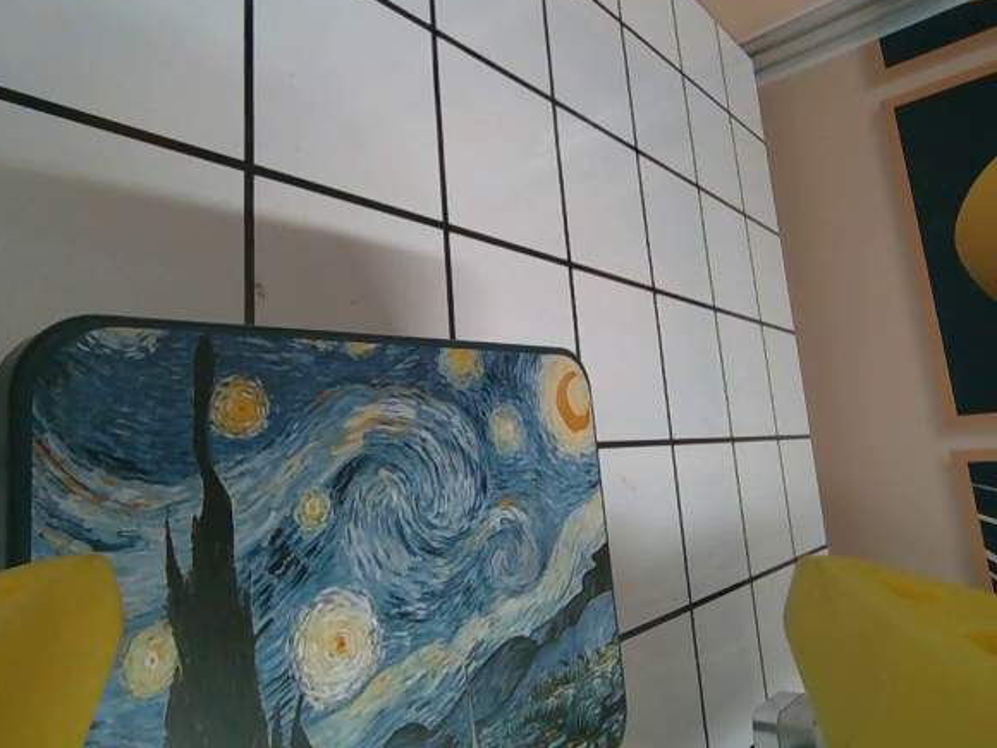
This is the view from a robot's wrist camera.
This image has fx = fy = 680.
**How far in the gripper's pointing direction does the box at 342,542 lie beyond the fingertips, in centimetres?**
About 4.5 cm.

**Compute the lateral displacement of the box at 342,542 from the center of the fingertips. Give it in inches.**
0.9 in left, more or less.

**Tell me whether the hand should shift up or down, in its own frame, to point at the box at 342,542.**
It's down in the gripper's frame.

